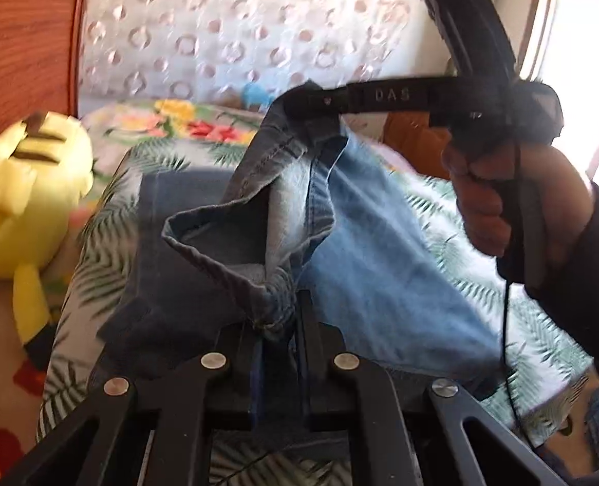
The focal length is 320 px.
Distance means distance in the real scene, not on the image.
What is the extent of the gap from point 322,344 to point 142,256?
175mm

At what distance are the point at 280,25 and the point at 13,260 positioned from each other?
6.521 ft

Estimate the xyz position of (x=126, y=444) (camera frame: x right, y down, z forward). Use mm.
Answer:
(-37, 45, 51)

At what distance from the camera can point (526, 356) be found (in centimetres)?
26.9

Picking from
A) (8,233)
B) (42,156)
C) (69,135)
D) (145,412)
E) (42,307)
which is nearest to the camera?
(145,412)

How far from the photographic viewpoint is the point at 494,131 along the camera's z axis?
134 millimetres

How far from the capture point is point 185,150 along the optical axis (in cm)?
40.9

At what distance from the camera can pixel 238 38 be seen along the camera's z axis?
5.486 feet

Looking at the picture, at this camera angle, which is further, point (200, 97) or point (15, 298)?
point (200, 97)

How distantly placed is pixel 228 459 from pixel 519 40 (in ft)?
7.97

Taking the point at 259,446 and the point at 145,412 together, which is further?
the point at 259,446

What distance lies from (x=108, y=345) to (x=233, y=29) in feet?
6.70

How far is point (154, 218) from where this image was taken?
23.1 centimetres

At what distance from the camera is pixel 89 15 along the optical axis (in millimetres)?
1242

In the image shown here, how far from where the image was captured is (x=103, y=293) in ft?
0.67

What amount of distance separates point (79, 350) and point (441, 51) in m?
2.71

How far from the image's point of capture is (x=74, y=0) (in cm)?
62.5

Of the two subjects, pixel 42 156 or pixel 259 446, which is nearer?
pixel 259 446

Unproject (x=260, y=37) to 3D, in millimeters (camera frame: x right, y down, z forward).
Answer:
(-236, -1302, 1706)

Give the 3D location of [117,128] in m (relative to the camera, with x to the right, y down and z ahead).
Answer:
(-0.592, -0.370, 0.864)

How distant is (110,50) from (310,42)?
4.302ft

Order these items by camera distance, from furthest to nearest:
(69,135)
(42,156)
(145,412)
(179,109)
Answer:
(179,109), (69,135), (42,156), (145,412)

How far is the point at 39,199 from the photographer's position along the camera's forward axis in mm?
364
